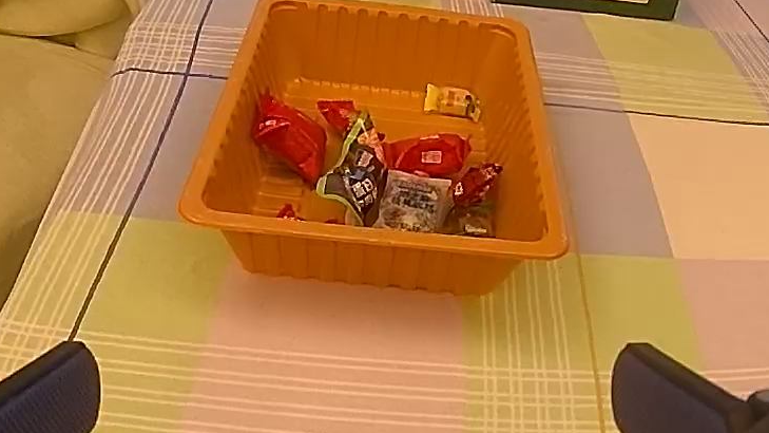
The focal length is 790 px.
### Give the 3D coordinates of the red snack packet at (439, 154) relative to the camera origin, in centimetres, with the axis convention x right, y up, z forward.
(5.6, 0.2, 53.8)

